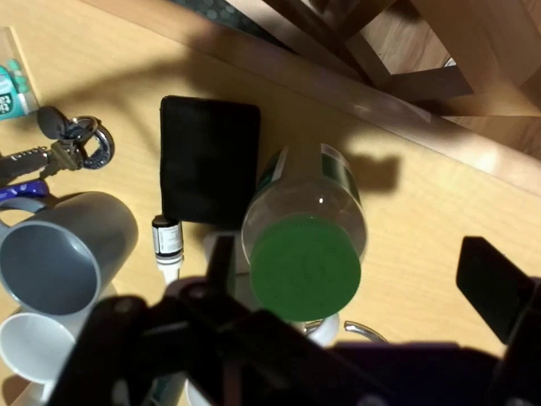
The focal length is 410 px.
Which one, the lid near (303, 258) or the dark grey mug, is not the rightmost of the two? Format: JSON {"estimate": "the dark grey mug"}
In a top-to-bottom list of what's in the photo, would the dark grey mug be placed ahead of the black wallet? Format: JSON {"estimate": "no"}
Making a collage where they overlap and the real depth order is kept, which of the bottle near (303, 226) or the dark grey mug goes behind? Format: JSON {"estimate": "the dark grey mug"}
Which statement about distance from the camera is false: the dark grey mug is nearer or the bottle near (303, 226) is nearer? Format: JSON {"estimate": "the dark grey mug is nearer"}
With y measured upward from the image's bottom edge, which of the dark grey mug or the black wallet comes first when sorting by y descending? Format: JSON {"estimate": "the black wallet"}
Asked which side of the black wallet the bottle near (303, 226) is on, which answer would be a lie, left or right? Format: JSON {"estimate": "left"}
